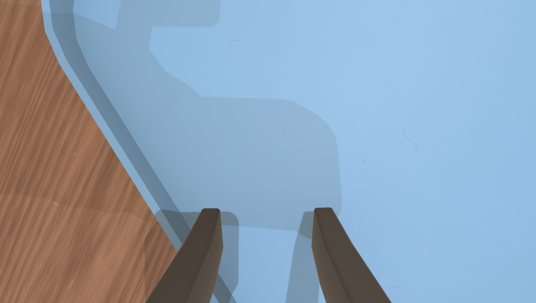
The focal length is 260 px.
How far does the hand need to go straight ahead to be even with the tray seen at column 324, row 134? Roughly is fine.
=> Still 2 centimeters.
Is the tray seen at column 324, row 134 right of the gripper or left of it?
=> Pretty sure it's right.
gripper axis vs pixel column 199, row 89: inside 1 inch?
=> No.
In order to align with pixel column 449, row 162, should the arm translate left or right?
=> Right for pixel column 449, row 162.
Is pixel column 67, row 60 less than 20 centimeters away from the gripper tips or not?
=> Yes.
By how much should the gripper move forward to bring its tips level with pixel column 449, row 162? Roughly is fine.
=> Around 1 centimeter to go.
